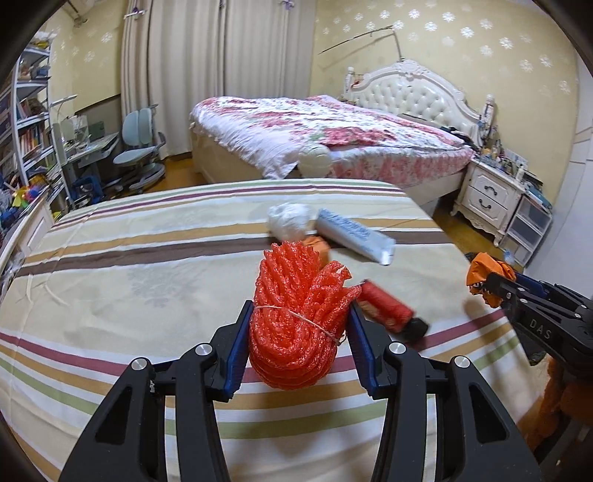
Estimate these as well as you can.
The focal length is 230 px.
Question: How far apart, point to point, are point column 413, row 253 and point column 377, row 325? Measure in metres.
Answer: about 0.195 m

Question: Please tell me the depth of point column 413, row 253 as seen from the camera. Measure in metres.
Answer: about 0.253 m

Question: Is point column 377, row 325 or is point column 402, row 119 the farther one from the camera?
Answer: point column 402, row 119

Question: How far is point column 194, row 152 located from point column 318, row 266? Measure in metres.
Answer: about 2.253 m

Question: the camera and point column 194, row 152 more than 3 m apart?
Answer: no

Question: what's the real distance point column 402, row 119 to point column 434, row 415
Measure in metres.
Answer: about 2.058 m

Question: What distance is point column 318, row 266 from the camera at? Measure in metres.
Answer: about 0.125 m

Question: How far back from the lens is point column 434, row 415? Measure in metres.
Answer: about 0.111 m

